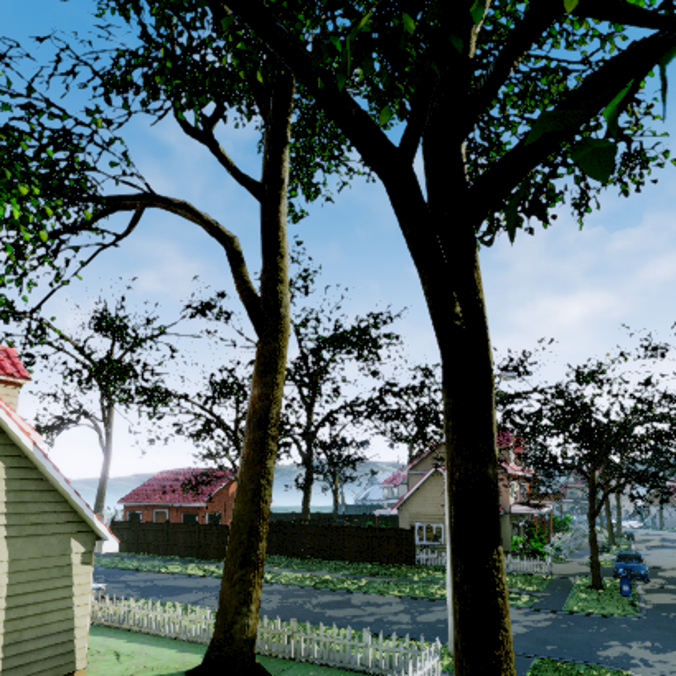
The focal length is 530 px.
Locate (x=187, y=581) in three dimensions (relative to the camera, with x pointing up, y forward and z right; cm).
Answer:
(-1350, 2742, -832)

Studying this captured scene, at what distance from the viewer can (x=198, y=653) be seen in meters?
14.2

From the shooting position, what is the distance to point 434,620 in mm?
18818

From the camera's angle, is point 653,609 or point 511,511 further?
point 511,511

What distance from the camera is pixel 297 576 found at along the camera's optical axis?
28.6 metres

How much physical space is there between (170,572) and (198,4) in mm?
32212

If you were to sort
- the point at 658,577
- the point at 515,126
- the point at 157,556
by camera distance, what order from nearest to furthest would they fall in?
the point at 515,126 < the point at 658,577 < the point at 157,556

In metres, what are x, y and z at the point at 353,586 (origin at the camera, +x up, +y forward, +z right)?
(-12.91, 25.73, 0.82)

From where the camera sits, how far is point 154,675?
12.3m

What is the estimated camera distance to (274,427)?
14241 mm

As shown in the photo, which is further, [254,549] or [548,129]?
[254,549]

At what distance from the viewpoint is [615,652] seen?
15023mm

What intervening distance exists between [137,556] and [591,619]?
102 feet

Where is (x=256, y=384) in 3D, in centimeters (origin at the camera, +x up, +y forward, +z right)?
(-139, 1449, -225)

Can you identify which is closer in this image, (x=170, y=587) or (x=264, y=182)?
(x=264, y=182)

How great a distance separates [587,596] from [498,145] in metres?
19.7

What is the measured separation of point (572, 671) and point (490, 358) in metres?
11.9

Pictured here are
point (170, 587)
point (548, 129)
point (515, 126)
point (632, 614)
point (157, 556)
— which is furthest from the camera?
point (157, 556)

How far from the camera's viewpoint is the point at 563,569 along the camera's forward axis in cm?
3138

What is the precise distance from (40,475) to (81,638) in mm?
4120

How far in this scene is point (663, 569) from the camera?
32.4m

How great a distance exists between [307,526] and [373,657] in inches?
932

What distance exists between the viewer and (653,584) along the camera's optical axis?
26.9m
